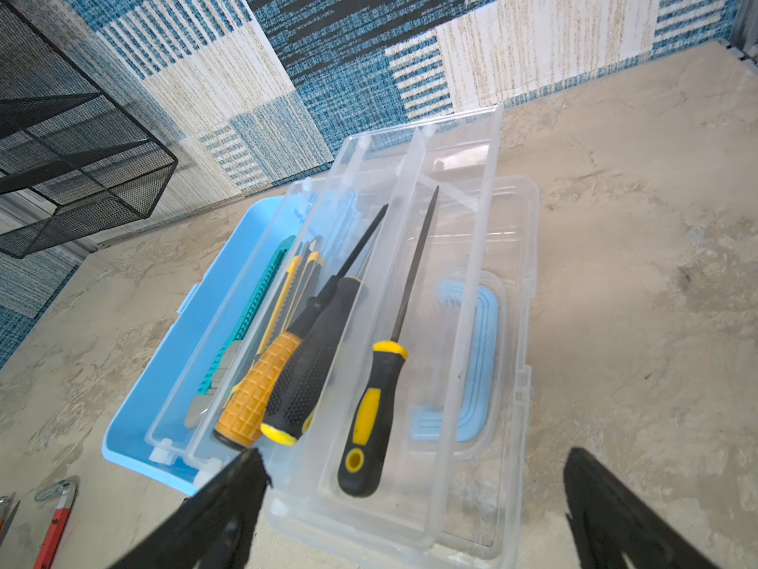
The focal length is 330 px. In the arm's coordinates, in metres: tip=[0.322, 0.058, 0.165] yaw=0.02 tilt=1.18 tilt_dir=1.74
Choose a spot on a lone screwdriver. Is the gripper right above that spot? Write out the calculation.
Lone screwdriver: pixel (374, 416)
Where the gripper would land: (494, 525)
Error right in the picture ≈ -0.026 m
Error up in the picture ≈ 0.027 m
Picture right, in the arm's axes = (cos(yaw), sin(yaw)) = (cos(0.02), sin(0.02)) = (1.000, 0.020)
Picture up, in the arm's axes = (-sin(yaw), cos(yaw)) = (-0.020, 1.000)
Move = error right * picture right + error up * picture up = -0.026 * (1.000, 0.020) + 0.027 * (-0.020, 1.000) = (-0.027, 0.026) m
Target = tip + move = (0.322, 0.058) + (-0.027, 0.026) = (0.295, 0.084) m
Distance to move = sqrt((-0.027)^2 + 0.026^2) = 0.037 m
Lined up (within 0.02 m)? 0.037 >= 0.02, so no
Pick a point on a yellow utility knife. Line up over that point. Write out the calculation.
Yellow utility knife: pixel (288, 285)
Where the gripper would land: (494, 525)
Error right in the picture ≈ -0.123 m
Error up in the picture ≈ 0.144 m
Picture right, in the arm's axes = (cos(yaw), sin(yaw)) = (cos(0.02), sin(0.02)) = (1.000, 0.020)
Picture up, in the arm's axes = (-sin(yaw), cos(yaw)) = (-0.020, 1.000)
Move = error right * picture right + error up * picture up = -0.123 * (1.000, 0.020) + 0.144 * (-0.020, 1.000) = (-0.126, 0.142) m
Target = tip + move = (0.322, 0.058) + (-0.126, 0.142) = (0.196, 0.200) m
Distance to move = sqrt((-0.126)^2 + 0.142^2) = 0.190 m
Lined up to begin with (within 0.02 m)? 0.190 >= 0.02, so no
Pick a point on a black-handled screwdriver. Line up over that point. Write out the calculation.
Black-handled screwdriver: pixel (307, 366)
Where the gripper would land: (494, 525)
Error right in the picture ≈ -0.058 m
Error up in the picture ≈ 0.049 m
Picture right, in the arm's axes = (cos(yaw), sin(yaw)) = (cos(0.02), sin(0.02)) = (1.000, 0.020)
Picture up, in the arm's axes = (-sin(yaw), cos(yaw)) = (-0.020, 1.000)
Move = error right * picture right + error up * picture up = -0.058 * (1.000, 0.020) + 0.049 * (-0.020, 1.000) = (-0.059, 0.048) m
Target = tip + move = (0.322, 0.058) + (-0.059, 0.048) = (0.263, 0.106) m
Distance to move = sqrt((-0.059)^2 + 0.048^2) = 0.076 m
Lined up to begin with (within 0.02 m)? 0.076 >= 0.02, so no
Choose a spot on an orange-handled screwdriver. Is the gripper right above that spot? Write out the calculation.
Orange-handled screwdriver: pixel (256, 396)
Where the gripper would land: (494, 525)
Error right in the picture ≈ -0.087 m
Error up in the picture ≈ 0.042 m
Picture right, in the arm's axes = (cos(yaw), sin(yaw)) = (cos(0.02), sin(0.02)) = (1.000, 0.020)
Picture up, in the arm's axes = (-sin(yaw), cos(yaw)) = (-0.020, 1.000)
Move = error right * picture right + error up * picture up = -0.087 * (1.000, 0.020) + 0.042 * (-0.020, 1.000) = (-0.088, 0.040) m
Target = tip + move = (0.322, 0.058) + (-0.088, 0.040) = (0.234, 0.098) m
Distance to move = sqrt((-0.088)^2 + 0.040^2) = 0.097 m
Lined up (within 0.02 m)? 0.097 >= 0.02, so no
